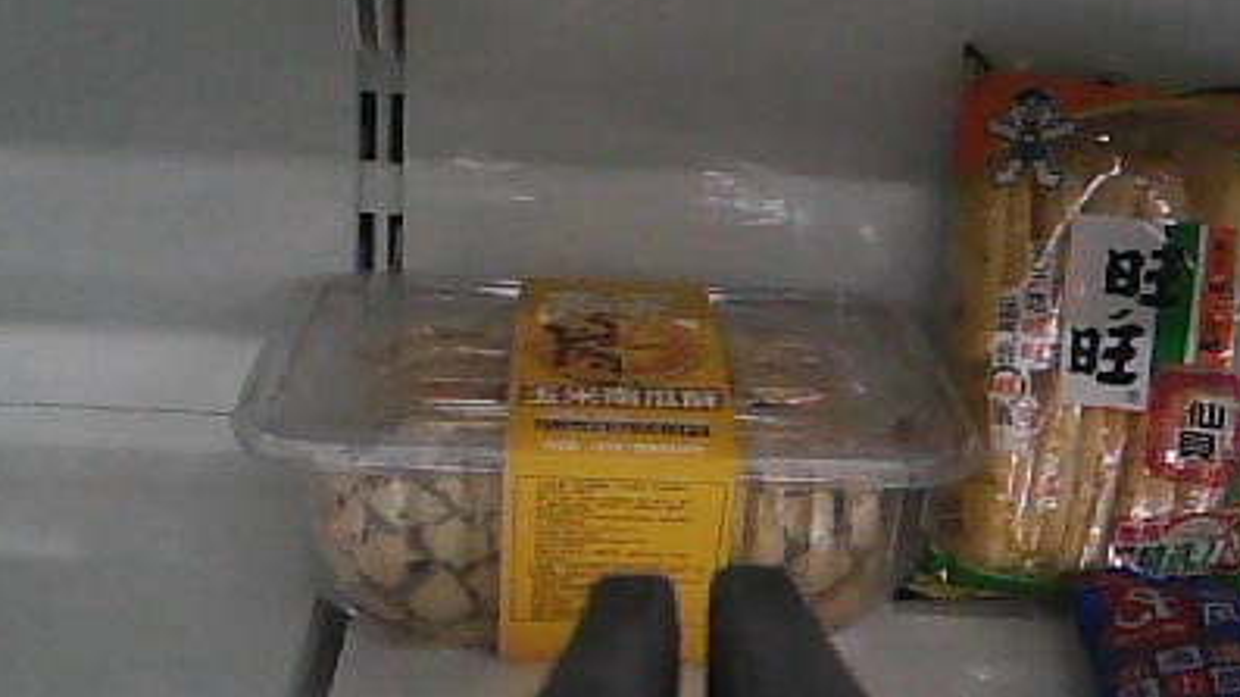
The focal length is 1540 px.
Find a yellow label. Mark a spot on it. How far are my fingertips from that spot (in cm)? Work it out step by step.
Where the fingertips would meet: at (685, 684), depth ≈ 12.0 cm
Yellow label: at (626, 442), depth ≈ 47.5 cm
Ahead = object depth - fingertip depth = 47.5 - 12.0 = 35.5 cm
Right of the fingertips ≈ -1.8 cm
Down from the fingertips ≈ 1.4 cm
Total distance = sqrt(ahead^2 + right^2 + down^2) = sqrt(35.5^2 + (-1.8)^2 + 1.4^2) = 35.6 cm
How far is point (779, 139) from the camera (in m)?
0.597
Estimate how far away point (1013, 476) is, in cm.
55.6
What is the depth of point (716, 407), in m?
0.497
